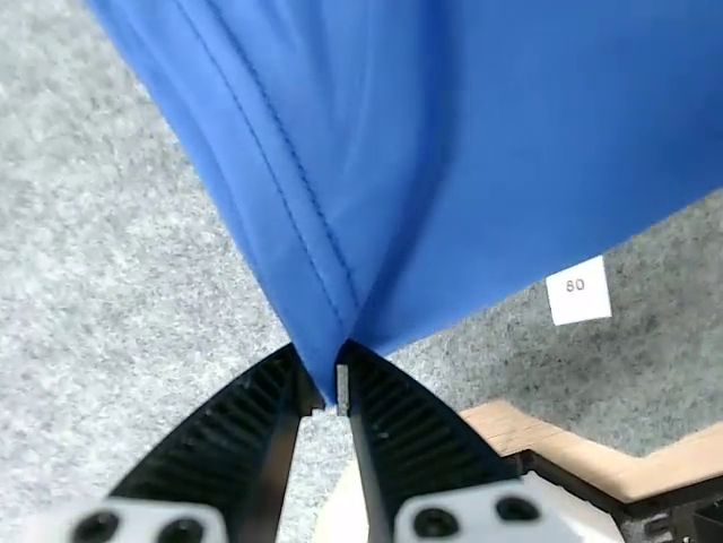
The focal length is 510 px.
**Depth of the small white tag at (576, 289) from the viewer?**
Estimated at 17.6 cm.

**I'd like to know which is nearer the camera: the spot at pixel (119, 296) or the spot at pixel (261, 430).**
Looks like the spot at pixel (261, 430).

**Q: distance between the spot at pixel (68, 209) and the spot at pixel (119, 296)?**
Straight line: 3.2 cm.

